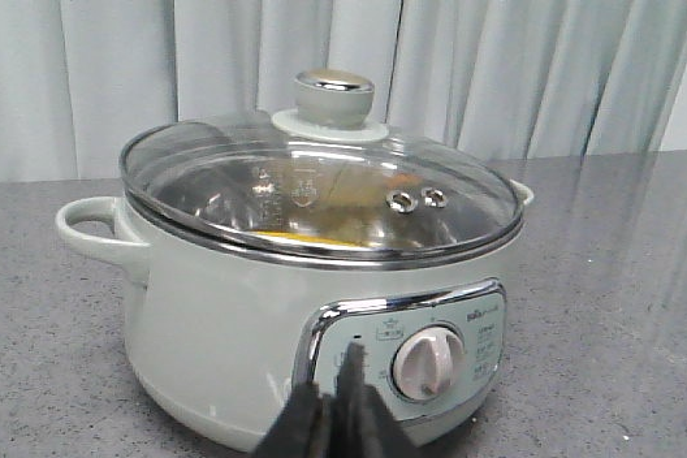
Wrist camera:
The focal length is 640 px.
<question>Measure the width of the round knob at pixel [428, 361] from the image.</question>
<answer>39 millimetres.</answer>
